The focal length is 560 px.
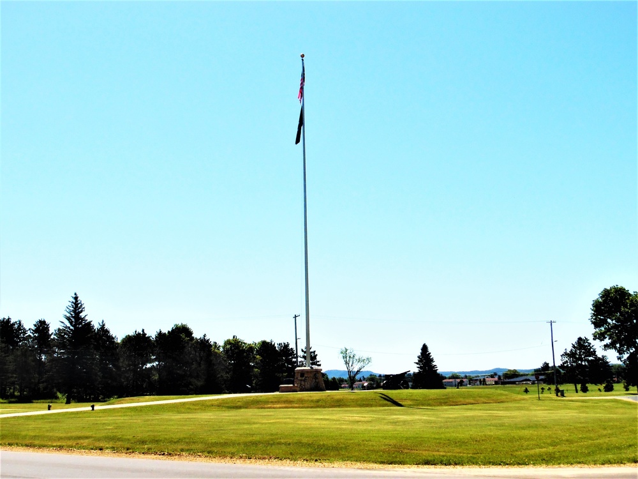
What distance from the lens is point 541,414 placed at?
87.5 feet

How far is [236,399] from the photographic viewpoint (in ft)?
123

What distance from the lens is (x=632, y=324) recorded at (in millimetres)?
70000

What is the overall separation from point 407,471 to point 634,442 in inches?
344

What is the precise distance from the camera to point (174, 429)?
841 inches

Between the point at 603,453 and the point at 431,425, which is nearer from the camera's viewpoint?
the point at 603,453

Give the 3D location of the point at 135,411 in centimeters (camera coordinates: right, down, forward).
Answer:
(-1105, 1036, 3359)

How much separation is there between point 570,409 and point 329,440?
21.6 m

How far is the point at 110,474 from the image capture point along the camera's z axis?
14539mm

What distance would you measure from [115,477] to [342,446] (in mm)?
6536

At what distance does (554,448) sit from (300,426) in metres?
8.98

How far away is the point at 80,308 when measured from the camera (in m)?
77.9

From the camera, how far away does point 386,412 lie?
92.4ft

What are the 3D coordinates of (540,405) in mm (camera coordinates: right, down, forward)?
(14205, 10649, 35719)

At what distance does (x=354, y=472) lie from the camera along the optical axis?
14359 millimetres

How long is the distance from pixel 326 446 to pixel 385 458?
6.89 feet

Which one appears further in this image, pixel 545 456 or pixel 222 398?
pixel 222 398

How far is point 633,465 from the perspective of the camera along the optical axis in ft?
49.6

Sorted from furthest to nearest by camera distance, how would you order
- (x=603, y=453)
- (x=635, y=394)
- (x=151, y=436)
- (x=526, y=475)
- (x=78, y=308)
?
(x=78, y=308), (x=635, y=394), (x=151, y=436), (x=603, y=453), (x=526, y=475)

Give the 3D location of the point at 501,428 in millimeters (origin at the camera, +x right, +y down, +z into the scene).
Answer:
(6474, 6723, 19812)

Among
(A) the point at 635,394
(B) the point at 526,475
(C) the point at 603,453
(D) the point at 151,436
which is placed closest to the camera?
(B) the point at 526,475

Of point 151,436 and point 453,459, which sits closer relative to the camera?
point 453,459

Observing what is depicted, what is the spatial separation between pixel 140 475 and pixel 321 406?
21.0m
